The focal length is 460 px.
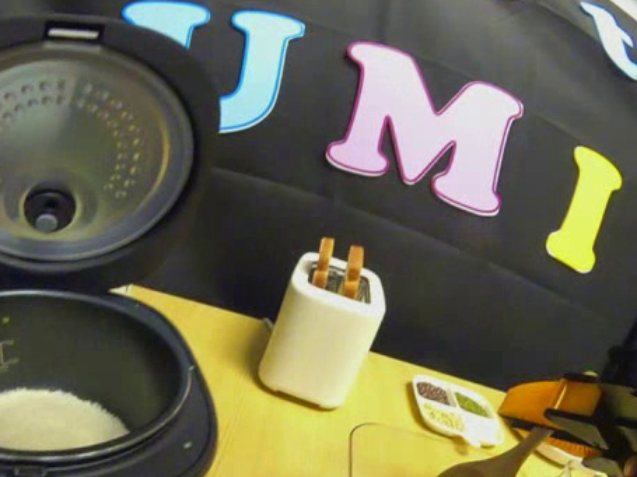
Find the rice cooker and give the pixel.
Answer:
(32, 452)

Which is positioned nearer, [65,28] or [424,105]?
[65,28]

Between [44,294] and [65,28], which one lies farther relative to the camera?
[44,294]

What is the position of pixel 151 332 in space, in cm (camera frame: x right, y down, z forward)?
(-12.7, 8.1, 31.9)

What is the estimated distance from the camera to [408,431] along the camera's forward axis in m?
0.576

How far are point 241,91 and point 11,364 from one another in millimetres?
663

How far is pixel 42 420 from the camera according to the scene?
0.934 ft

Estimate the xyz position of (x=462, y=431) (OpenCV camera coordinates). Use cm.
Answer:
(24.1, 29.9, 60.2)

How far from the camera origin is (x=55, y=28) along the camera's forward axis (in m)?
0.225

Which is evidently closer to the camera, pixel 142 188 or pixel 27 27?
pixel 27 27

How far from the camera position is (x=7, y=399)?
293 mm

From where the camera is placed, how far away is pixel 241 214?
2.697ft

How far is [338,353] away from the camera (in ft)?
1.790

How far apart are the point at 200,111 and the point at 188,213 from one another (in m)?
0.099

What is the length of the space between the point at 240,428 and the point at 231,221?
1.511 feet

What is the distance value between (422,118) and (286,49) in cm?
28.1

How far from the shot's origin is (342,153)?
0.829 metres

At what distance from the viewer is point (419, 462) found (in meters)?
0.509

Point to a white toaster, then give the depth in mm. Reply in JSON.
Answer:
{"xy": [319, 333], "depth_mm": 543}
